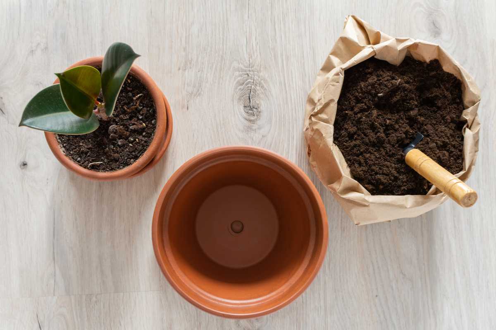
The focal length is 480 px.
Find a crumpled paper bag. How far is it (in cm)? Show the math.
Position in the image: (326, 109)
Edge pixels: (374, 221), (377, 30)
Span in the image = sqrt((377 - 374)**2 + (221 - 30)**2) = 191 px
True span ~ 22.5 cm
Distance = focal length * true span / span in the image = 480 * 22.5 / 191 = 56.5 cm
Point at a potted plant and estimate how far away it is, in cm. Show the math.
Position in the image: (104, 116)
Edge pixels: (28, 103), (171, 130)
Span in the image = sqrt((171 - 28)**2 + (130 - 103)**2) = 146 px
True span ~ 16.6 cm
Distance = focal length * true span / span in the image = 480 * 16.6 / 146 = 54.6 cm
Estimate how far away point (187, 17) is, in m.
0.635
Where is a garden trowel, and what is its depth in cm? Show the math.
Position in the image: (439, 175)
Edge pixels: (405, 147), (473, 203)
Span in the image = sqrt((473 - 405)**2 + (203 - 147)**2) = 88 px
True span ~ 9.2 cm
Distance = focal length * true span / span in the image = 480 * 9.2 / 88 = 50.2 cm
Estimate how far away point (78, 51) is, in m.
0.632
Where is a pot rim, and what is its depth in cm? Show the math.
Position in the image: (159, 234)
Edge pixels: (151, 225), (327, 234)
Span in the image = sqrt((327 - 151)**2 + (234 - 225)**2) = 176 px
True span ~ 18.9 cm
Distance = focal length * true span / span in the image = 480 * 18.9 / 176 = 51.5 cm
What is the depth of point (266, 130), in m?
0.631
